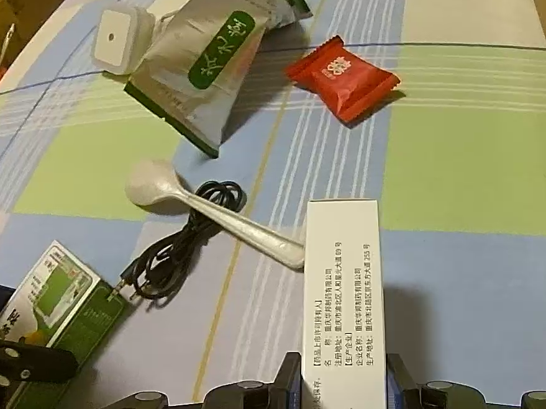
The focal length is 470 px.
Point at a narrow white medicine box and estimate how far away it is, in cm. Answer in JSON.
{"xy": [344, 309], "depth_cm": 13.6}
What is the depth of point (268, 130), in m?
0.303
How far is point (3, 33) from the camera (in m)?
0.902
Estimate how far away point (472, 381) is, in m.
0.200
